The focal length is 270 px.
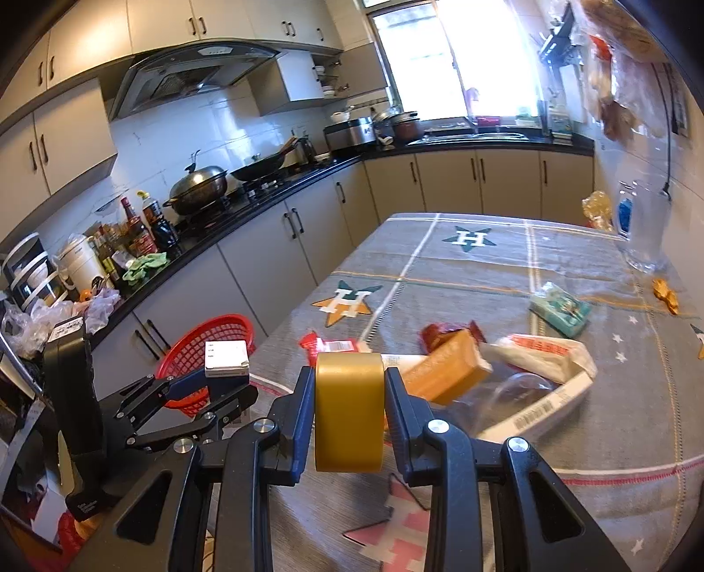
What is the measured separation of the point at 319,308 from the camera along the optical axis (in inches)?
16.18

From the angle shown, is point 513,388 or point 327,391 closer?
point 327,391

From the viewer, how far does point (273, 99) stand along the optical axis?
4.334ft

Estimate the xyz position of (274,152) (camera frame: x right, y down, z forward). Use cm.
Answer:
(-51.0, -106.9, 163.7)

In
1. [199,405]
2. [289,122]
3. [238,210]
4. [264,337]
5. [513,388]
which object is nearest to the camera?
[513,388]

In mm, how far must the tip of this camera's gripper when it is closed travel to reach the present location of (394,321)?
226

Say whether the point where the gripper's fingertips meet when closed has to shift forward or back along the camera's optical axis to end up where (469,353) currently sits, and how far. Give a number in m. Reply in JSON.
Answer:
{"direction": "forward", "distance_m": 0.053}

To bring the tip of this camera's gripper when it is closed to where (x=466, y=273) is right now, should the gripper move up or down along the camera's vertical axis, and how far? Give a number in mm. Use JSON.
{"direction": "up", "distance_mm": 83}

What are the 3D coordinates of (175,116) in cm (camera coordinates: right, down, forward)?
(-94.5, -103.1, 99.0)

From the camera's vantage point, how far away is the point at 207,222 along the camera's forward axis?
1.028 meters

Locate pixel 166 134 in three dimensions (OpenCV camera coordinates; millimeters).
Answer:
(-965, -907, 987)

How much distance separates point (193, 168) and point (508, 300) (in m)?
1.266

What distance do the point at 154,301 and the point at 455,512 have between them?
922mm

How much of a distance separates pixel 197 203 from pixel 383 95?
5.393 ft

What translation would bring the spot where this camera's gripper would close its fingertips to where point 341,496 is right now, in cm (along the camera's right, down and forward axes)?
(-0.6, 12.7, 5.6)

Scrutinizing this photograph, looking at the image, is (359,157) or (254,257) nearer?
(254,257)

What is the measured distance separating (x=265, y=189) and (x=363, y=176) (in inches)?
28.03

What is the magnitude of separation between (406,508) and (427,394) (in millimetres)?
98

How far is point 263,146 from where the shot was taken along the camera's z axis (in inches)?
61.31

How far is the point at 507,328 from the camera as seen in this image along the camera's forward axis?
28.1 centimetres

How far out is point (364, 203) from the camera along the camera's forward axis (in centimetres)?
165.4

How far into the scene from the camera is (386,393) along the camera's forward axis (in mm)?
105

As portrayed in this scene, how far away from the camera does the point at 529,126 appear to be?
1.244m

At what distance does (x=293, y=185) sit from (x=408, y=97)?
1377mm

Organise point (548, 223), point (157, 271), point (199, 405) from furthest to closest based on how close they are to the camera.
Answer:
point (157, 271) → point (548, 223) → point (199, 405)

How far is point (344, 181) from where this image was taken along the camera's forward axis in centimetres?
145.7
